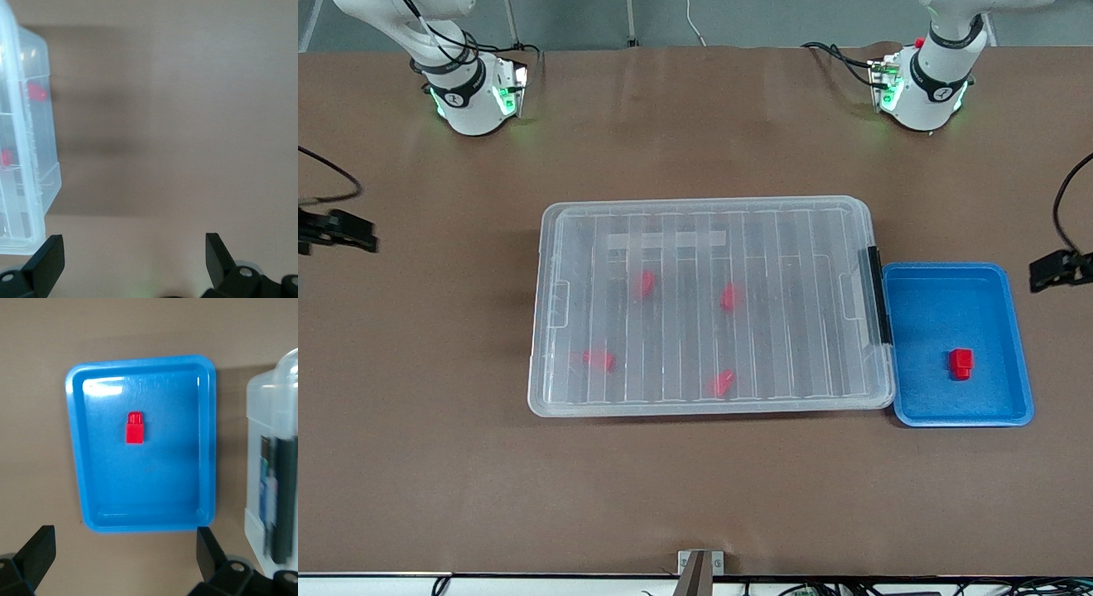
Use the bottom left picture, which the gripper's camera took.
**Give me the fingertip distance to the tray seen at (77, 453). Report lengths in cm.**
32.3 centimetres

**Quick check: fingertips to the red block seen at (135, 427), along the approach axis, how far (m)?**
0.284 metres

